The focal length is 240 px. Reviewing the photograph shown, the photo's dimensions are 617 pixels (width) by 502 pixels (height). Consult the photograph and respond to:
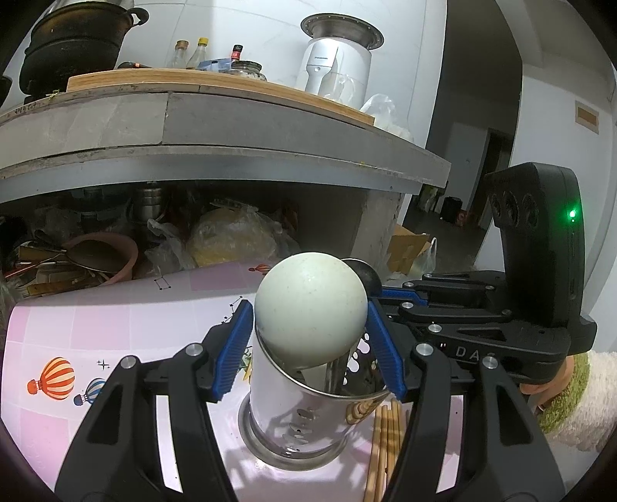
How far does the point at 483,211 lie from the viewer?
3.714 meters

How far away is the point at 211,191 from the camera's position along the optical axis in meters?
0.647

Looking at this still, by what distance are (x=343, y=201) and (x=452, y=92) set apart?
5037 millimetres

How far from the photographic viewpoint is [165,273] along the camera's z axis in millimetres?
374

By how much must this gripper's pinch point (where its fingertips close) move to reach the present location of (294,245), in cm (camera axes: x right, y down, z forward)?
(-4.1, -3.5, 51.4)

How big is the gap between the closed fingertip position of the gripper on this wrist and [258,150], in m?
0.203

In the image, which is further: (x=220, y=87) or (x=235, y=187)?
(x=235, y=187)

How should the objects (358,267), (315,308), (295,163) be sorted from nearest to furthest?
(315,308)
(358,267)
(295,163)

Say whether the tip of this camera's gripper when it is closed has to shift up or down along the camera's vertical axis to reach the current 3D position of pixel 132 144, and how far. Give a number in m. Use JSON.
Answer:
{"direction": "up", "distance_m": 0.138}

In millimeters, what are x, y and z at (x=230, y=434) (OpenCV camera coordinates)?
(-80, 193, 174)

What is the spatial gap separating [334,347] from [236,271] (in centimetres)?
35.0

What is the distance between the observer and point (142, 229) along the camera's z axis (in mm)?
551

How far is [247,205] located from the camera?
502 millimetres

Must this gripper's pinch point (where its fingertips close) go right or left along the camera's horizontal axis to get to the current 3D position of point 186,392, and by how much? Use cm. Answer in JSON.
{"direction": "left", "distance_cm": 3.6}

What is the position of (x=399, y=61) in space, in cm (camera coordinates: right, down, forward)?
(47.8, -97.6, 90.8)

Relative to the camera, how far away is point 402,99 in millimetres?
1041

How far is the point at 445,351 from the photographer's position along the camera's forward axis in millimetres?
88

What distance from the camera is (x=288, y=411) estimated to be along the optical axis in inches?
4.33

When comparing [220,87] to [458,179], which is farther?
[458,179]

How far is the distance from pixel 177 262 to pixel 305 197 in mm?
389

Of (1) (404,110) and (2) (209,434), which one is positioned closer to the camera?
(2) (209,434)

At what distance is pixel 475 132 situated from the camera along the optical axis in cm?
335.6

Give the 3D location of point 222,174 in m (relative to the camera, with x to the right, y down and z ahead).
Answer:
(-0.116, -0.095, 0.292)

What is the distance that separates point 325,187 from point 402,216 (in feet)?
3.515

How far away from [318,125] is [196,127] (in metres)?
0.155

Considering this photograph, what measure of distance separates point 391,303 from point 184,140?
243 mm

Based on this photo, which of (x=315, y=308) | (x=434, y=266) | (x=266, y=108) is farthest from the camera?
(x=434, y=266)
